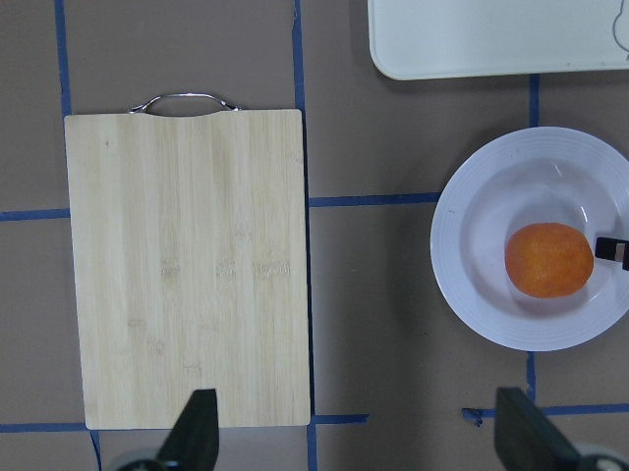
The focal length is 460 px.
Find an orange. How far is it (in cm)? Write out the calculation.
Pixel: (548, 259)
Edges: (549, 223), (549, 297)
Size in the image = 297 − 223 = 74 px
Real size ≈ 7.1 cm
Distance = focal length × real size ÷ size in the image = 460 × 7.1 ÷ 74 = 44.1 cm
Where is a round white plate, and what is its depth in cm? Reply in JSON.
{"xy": [536, 174], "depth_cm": 45.8}
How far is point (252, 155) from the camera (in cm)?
46.6
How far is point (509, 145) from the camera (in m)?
0.443
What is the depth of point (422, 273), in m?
0.485
